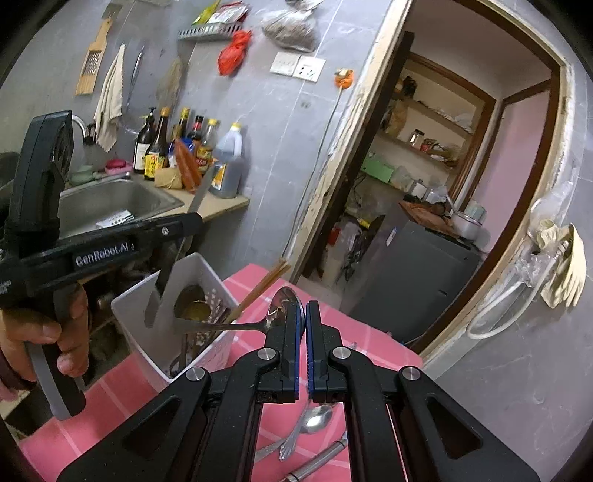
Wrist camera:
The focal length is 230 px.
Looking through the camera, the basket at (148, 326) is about 184 mm away.
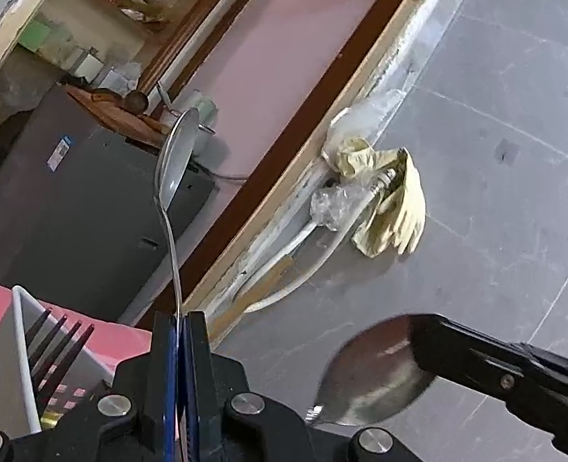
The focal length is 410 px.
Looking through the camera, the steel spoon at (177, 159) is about 126 mm away.
